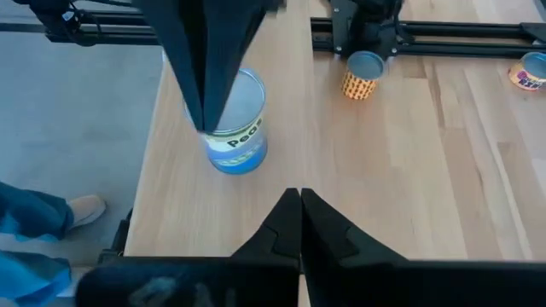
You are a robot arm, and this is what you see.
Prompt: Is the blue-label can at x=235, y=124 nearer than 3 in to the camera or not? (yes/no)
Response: No.

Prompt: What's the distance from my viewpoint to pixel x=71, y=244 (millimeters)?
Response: 1154 mm.

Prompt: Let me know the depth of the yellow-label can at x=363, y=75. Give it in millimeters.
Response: 470 mm.

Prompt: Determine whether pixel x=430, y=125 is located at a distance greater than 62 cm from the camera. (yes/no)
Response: No.

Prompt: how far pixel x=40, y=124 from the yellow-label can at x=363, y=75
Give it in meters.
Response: 1.632 m.

